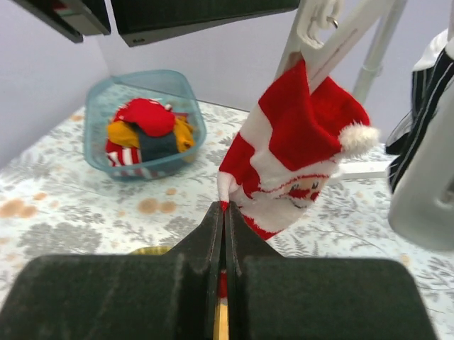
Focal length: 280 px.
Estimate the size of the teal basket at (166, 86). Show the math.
Actual span ≈ 26.2 cm
Edges: (84, 126), (204, 123)
Span in pixels = sqrt((204 - 84)^2 + (126 - 123)^2) = 120 px
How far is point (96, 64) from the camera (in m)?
0.848
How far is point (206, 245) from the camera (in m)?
0.087
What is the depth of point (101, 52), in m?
0.855
